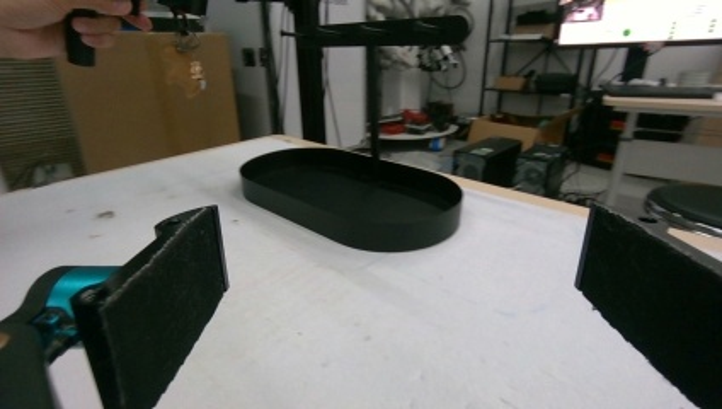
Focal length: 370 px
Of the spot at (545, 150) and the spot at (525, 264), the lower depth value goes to the spot at (525, 264).
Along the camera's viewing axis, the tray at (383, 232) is 0.324 metres out.
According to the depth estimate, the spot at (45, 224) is 0.402 metres from the camera.
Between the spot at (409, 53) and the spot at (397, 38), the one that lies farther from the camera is the spot at (409, 53).
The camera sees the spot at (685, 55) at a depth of 2.213 metres.
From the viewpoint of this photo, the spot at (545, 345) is 0.227 metres away.
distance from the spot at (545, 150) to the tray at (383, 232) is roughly 1.657 metres
